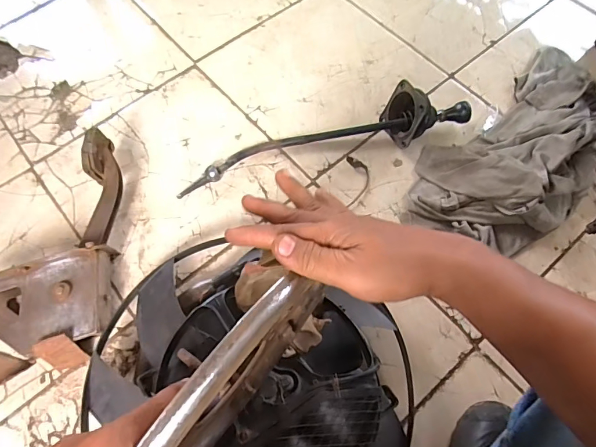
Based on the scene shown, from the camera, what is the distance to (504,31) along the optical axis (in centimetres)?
90.0

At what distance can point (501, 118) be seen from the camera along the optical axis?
2.651 feet

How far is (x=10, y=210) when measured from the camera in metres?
0.763

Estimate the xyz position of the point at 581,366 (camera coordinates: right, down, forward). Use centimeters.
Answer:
(16.1, 8.1, 23.0)

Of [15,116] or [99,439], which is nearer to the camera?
[99,439]

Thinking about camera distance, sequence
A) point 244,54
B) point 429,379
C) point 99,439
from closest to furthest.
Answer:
point 99,439 < point 429,379 < point 244,54

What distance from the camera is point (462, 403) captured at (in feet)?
2.042

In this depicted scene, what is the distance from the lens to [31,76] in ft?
2.879

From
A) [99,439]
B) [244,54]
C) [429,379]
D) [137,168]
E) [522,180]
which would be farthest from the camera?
[244,54]

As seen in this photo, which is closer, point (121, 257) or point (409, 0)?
point (121, 257)

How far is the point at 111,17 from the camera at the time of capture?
3.056 ft

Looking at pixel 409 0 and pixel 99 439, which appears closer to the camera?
pixel 99 439

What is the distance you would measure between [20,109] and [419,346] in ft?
2.984

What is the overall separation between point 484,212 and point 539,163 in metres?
0.147

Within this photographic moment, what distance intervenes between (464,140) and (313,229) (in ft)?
2.099

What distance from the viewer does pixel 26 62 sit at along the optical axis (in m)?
0.889

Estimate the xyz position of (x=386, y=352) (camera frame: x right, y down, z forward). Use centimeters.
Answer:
(14.2, 20.8, 65.7)

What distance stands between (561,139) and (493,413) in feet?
1.610

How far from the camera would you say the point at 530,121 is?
0.793 metres

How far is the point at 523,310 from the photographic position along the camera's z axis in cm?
24.7

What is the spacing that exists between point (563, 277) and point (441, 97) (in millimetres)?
413

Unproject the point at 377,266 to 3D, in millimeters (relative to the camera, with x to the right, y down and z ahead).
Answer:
(51, 28, 263)

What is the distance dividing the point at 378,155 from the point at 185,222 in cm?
39.4
